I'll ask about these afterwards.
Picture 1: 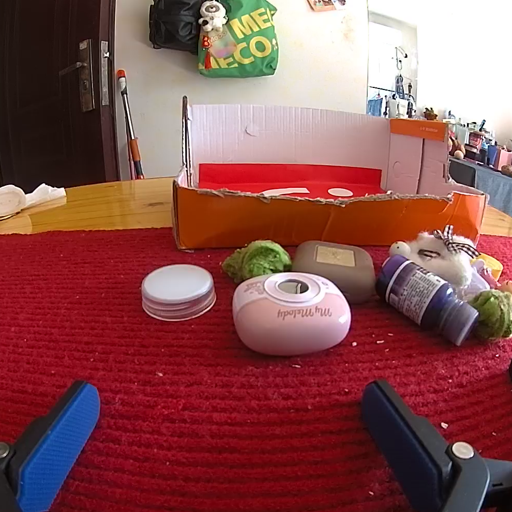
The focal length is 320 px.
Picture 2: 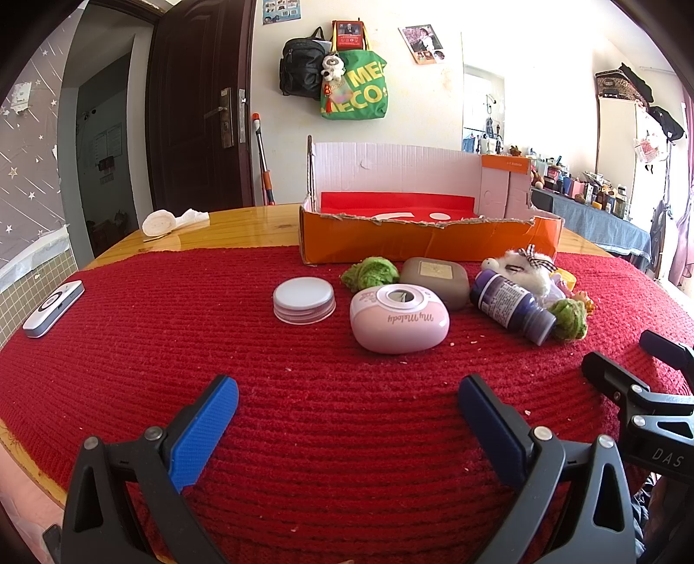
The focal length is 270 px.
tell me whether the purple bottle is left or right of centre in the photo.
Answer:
right
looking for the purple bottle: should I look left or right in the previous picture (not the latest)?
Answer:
right
